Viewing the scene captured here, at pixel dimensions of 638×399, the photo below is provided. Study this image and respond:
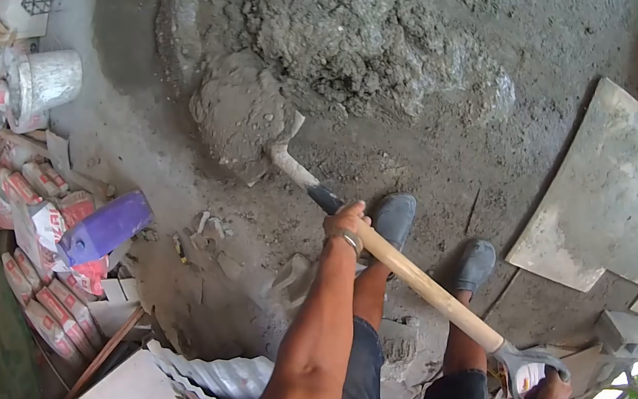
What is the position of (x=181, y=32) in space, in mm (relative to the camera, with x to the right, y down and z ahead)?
(-405, -464, 741)

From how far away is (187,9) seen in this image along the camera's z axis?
2.382 ft

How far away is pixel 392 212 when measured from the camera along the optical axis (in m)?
0.857

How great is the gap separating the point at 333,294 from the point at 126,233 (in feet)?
3.506

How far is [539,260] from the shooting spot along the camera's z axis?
802mm

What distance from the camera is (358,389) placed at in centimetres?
47.1

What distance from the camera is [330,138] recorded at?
87.5 cm

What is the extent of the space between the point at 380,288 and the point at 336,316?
1.193ft

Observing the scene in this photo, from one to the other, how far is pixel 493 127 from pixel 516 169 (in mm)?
143

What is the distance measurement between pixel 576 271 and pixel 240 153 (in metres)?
1.110

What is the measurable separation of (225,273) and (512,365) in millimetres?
1069

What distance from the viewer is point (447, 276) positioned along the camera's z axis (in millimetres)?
951

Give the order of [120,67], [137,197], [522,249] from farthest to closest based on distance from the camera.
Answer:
[137,197] > [120,67] > [522,249]

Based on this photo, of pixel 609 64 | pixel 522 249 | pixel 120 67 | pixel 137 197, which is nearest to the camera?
pixel 609 64

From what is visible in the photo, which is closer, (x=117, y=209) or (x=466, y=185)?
(x=466, y=185)

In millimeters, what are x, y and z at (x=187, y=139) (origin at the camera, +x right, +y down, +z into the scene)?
(-483, -209, 1055)

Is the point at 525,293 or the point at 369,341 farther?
the point at 525,293

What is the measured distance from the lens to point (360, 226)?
1.881 feet

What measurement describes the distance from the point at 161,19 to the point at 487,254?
1269 mm

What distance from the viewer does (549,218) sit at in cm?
74.1

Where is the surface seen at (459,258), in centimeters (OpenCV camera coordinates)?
(43.8, 19.1, 90.4)

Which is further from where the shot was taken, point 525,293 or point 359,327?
point 525,293

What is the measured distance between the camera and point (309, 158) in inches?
36.18
